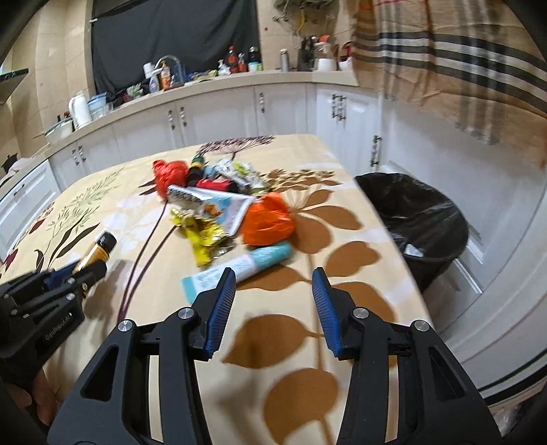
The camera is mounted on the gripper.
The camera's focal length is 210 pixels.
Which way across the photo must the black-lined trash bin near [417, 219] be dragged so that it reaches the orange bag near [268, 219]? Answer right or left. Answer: left
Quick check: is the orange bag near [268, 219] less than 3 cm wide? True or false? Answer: false
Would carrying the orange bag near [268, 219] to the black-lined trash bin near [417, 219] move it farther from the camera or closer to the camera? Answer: farther
